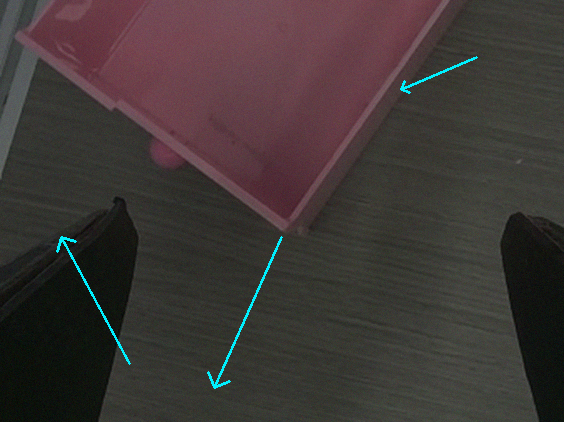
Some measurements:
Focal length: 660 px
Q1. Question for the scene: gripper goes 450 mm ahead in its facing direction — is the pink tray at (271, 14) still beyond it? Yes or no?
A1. no

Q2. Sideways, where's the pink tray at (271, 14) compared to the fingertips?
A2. 30 mm to the left

